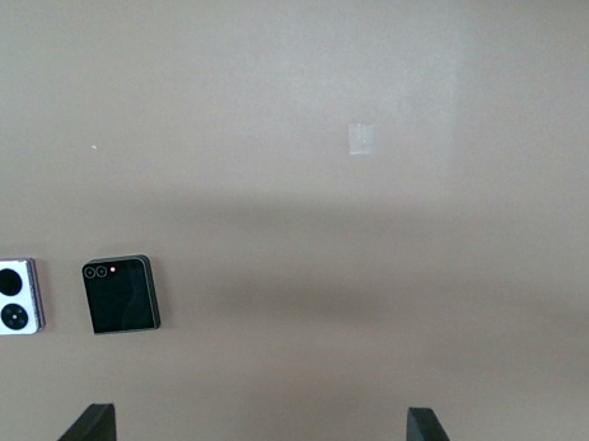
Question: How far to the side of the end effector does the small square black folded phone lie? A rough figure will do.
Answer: 7 inches to the left, approximately.

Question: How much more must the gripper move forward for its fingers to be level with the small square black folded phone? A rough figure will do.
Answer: 15 inches forward.

